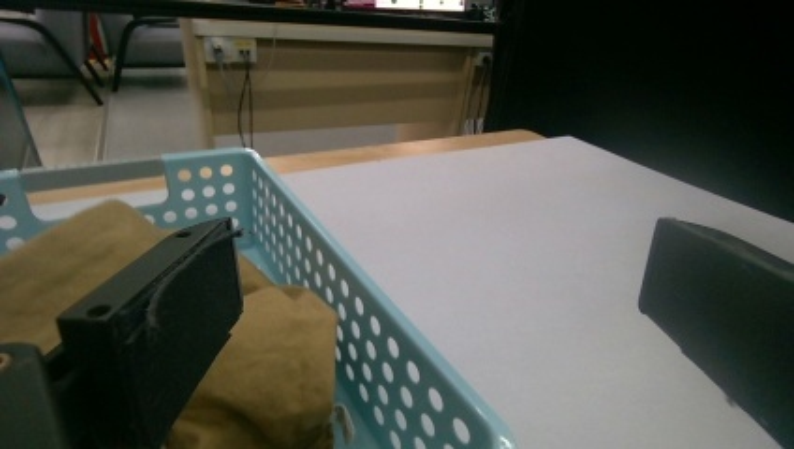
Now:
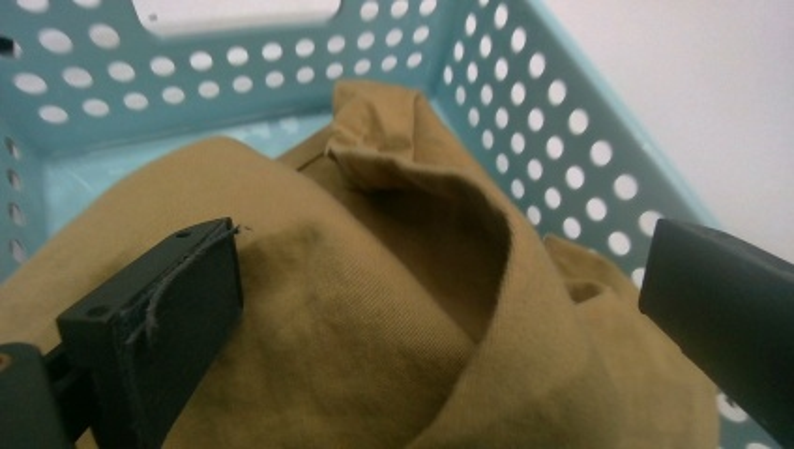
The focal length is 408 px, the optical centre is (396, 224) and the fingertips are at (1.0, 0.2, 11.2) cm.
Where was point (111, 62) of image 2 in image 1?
[9, 238]
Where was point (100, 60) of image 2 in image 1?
[2, 237]
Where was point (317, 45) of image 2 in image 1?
[156, 219]
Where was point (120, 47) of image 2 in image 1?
[17, 228]
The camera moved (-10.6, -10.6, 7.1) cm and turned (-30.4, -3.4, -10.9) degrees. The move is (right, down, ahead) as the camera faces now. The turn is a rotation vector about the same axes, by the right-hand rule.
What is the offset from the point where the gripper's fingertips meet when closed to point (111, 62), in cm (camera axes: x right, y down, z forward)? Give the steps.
Match in image 1: (9, 238)
Lens distortion: small
With the camera's turn undone = (9, 238) rotated by (30.4, 3.4, 10.9) degrees = (13, -77)
Shift in y = -77 - 62 = -139 px
Pixels from centre = -77 - 224 = -301 px
Depth = (focal length × move down - pixels from centre × move ahead) / shift = (408 × (-10.6) - (-301) × 7.1) / (-139) = (-4324.8 - (-2137.1)) / (-139) = -2187.7 / (-139) = 15.7 cm
Right of the camera = (x - centre x) × depth / focal length = (111 - 396) × 15.7 / 408 = -11.0 cm
Down from the camera = (y - centre y) × depth / focal length = (62 - 224) × 15.7 / 408 = -6.2 cm
From the fingertips = (right, down, depth) - fingertips = (-11.0, -6.2, 15.7) - (1.0, 0.2, 11.2) = (-12.0, -6.4, 4.5) cm
Between the fingers? no
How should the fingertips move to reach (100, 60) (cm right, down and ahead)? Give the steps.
Match in image 1: (2, 237)
Lens distortion: small
With the camera's turn undone = (2, 237) rotated by (30.4, 3.4, 10.9) degrees = (5, -80)
Shift in y = -80 - 60 = -140 px
Pixels from centre = -80 - 224 = -304 px
Depth = (focal length × move down - pixels from centre × move ahead) / shift = (408 × (-10.6) - (-304) × 7.1) / (-140) = (-4324.8 - (-2158.4)) / (-140) = -2166.4 / (-140) = 15.5 cm
Right of the camera ≈ -11.4 cm
Down from the camera ≈ -6.3 cm
From the fingertips = (right, down, depth) - fingertips = (-11.4, -6.3, 15.5) - (1.0, 0.2, 11.2) = (-12.4, -6.5, 4.3) cm
Between the fingers? no
